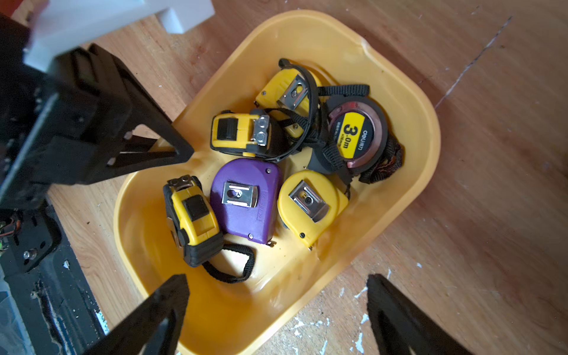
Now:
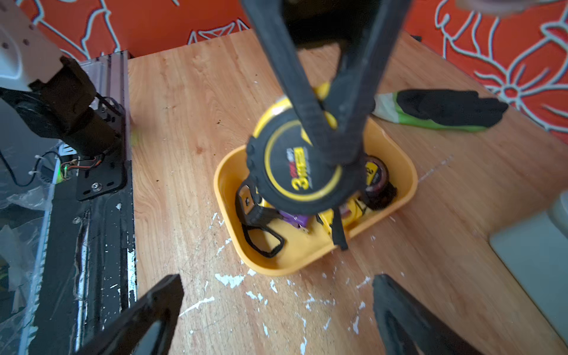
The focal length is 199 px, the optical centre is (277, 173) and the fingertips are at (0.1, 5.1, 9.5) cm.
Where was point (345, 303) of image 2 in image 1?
[342, 319]
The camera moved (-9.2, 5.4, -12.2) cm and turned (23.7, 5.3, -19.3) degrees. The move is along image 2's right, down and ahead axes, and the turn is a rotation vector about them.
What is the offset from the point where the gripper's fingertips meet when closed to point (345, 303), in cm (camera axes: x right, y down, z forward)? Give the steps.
Same point in image 1: (342, 319)
Lens distortion: small
Without the rotation = (342, 319) rotated by (-23.7, -5.3, 19.3) degrees = (254, 534)
Parallax in y = 534 - 303 = 231 px
Pixels from centre = 534 - 173 = 361 px
Depth = (focal length × move down - pixels from centre × move ahead) / parallax = (199 × 5.4 - 361 × (-12.2)) / 231 = (1074.6 - (-4404.2)) / 231 = 5478.8 / 231 = 23.7 cm
Right of the camera ≈ 8.1 cm
Down from the camera ≈ 14.5 cm
From the fingertips = (right, down, depth) - fingertips = (8.1, 14.5, 23.7) - (0.1, 5.1, 9.5) = (8.0, 9.4, 14.2) cm
Between the fingers? no
